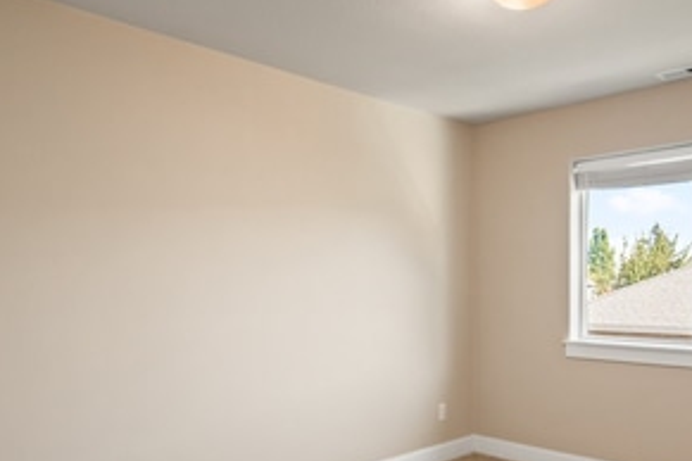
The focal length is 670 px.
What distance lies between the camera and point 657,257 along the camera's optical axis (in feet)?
13.3

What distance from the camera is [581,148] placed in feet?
14.1

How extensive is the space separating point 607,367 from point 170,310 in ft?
8.66

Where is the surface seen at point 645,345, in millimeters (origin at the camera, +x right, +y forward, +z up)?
(1767, 3880, -693)

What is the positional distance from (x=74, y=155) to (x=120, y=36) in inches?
23.1

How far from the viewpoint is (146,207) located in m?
3.09

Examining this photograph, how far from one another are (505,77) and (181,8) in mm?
1797

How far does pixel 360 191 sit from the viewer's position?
4.10m

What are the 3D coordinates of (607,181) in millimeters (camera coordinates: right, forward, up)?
(1637, 4240, 282)

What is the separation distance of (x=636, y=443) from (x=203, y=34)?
3.27 metres

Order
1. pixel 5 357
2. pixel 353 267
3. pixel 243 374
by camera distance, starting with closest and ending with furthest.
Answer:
pixel 5 357 < pixel 243 374 < pixel 353 267

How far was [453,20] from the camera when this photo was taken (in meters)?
3.06

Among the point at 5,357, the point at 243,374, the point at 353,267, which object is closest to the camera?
the point at 5,357

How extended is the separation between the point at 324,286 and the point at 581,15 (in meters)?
1.87

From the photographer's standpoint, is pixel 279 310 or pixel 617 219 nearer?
pixel 279 310

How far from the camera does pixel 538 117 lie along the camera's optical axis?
4.53 meters

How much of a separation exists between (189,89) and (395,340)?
1.95 meters

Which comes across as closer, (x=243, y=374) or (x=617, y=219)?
(x=243, y=374)

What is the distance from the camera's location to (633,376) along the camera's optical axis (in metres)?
3.92

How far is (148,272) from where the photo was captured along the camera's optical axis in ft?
10.1

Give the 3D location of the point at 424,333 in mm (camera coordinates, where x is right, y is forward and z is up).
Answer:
(527, 4423, -706)

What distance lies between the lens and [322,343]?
3.78m

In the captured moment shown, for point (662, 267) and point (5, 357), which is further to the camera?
point (662, 267)
